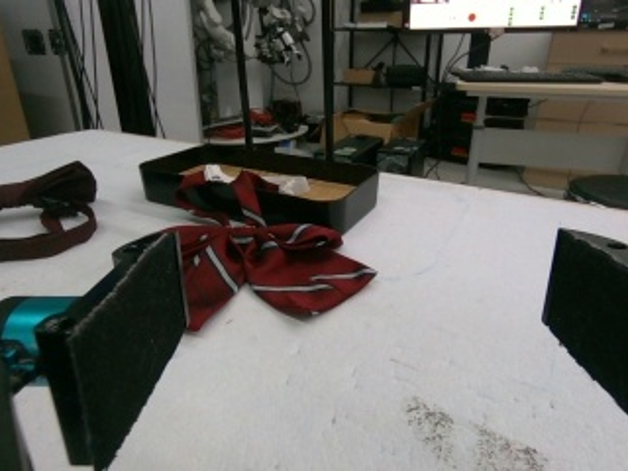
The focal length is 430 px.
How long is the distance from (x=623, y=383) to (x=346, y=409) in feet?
0.361

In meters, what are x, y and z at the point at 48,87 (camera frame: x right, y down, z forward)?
(-1.269, -0.708, 2.039)

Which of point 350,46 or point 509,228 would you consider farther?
point 350,46

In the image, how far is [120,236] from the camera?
1.032ft

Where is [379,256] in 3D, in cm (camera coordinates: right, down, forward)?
(4.4, 1.4, 28.6)

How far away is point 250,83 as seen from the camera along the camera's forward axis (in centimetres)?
300.6

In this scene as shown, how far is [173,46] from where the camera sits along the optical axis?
91.10 inches

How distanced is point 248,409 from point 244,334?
0.047m

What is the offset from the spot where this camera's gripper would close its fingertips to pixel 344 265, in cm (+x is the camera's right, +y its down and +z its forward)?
(0.8, 1.2, 14.8)

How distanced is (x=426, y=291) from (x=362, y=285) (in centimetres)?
3.8

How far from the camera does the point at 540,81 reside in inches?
52.10

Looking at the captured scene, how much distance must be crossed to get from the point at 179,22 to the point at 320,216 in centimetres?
243.7

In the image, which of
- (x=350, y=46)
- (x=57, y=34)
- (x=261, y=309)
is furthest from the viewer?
(x=350, y=46)

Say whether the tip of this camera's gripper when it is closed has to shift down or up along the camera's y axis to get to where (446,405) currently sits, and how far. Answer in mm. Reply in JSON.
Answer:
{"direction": "down", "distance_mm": 62}

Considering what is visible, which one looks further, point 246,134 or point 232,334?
point 246,134

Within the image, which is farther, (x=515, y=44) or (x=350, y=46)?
(x=350, y=46)

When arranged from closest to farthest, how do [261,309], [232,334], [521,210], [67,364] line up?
[67,364] < [232,334] < [261,309] < [521,210]

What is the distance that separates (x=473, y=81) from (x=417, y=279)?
127.7 cm

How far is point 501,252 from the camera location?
0.290 metres

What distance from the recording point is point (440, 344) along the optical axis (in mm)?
204

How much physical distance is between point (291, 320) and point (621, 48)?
8.010ft

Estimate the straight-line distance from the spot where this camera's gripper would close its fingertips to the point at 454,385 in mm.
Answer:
101

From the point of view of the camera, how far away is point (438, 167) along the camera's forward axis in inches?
105.38

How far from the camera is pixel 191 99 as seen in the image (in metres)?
2.499

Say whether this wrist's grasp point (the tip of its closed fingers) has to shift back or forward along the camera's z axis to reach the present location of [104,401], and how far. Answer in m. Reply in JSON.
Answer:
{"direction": "back", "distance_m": 0.045}

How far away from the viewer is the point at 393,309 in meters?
0.231

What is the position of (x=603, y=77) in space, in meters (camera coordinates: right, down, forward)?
(0.962, -0.525, 1.391)
